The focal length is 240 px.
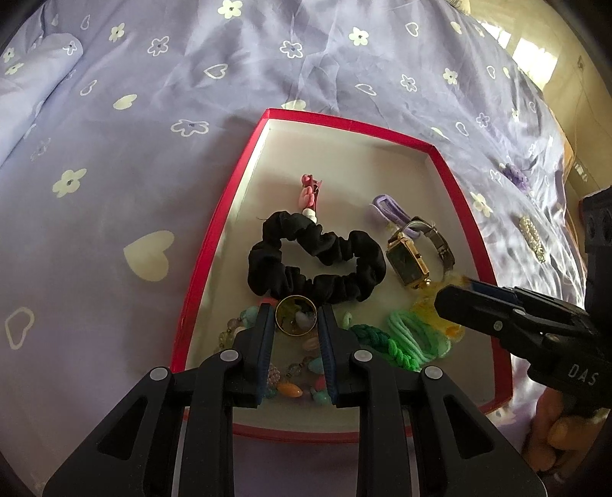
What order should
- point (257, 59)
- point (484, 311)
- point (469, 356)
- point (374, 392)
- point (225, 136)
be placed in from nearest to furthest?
point (374, 392)
point (484, 311)
point (469, 356)
point (225, 136)
point (257, 59)

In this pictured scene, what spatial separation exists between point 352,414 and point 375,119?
34.0 cm

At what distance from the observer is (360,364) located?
0.071 meters

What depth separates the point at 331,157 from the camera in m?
0.229

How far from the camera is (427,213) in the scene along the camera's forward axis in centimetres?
20.4

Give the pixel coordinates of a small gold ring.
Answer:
[285, 306]

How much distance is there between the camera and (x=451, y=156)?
27.9 centimetres

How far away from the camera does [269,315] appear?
10.4 centimetres

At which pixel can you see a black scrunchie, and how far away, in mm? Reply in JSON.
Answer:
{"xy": [314, 264], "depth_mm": 152}

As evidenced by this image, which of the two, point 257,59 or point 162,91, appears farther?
point 257,59

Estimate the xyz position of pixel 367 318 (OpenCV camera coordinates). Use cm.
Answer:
(4.6, 4.1, 13.9)

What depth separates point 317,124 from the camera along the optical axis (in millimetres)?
244

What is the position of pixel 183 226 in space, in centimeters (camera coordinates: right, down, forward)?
(-7.7, -1.8, 15.0)

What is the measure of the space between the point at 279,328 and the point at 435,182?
23.5cm

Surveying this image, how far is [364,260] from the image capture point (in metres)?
0.144

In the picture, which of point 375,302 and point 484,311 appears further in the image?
point 375,302

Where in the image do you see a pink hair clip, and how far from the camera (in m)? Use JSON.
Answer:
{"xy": [310, 193], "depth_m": 0.178}

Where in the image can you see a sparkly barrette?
[532,237]

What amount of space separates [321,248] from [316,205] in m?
0.058

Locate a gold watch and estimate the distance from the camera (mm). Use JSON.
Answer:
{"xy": [407, 260], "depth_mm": 147}

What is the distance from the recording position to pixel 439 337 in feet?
0.390

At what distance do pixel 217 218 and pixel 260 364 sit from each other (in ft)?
0.320

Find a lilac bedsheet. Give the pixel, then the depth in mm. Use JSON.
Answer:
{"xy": [153, 115], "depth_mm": 209}
